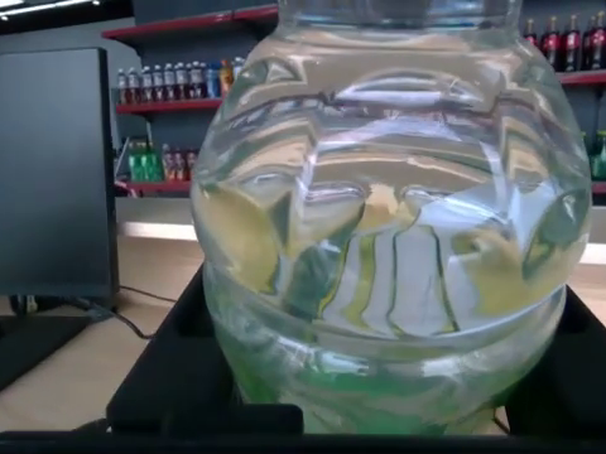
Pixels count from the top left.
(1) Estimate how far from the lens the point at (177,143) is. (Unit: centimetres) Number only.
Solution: 207.0
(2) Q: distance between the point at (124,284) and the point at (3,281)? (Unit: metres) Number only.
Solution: 0.167
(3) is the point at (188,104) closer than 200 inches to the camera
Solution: yes
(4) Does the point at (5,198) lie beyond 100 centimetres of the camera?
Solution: no
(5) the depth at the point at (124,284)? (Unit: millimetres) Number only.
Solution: 673
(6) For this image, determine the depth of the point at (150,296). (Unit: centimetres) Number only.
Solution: 65.7
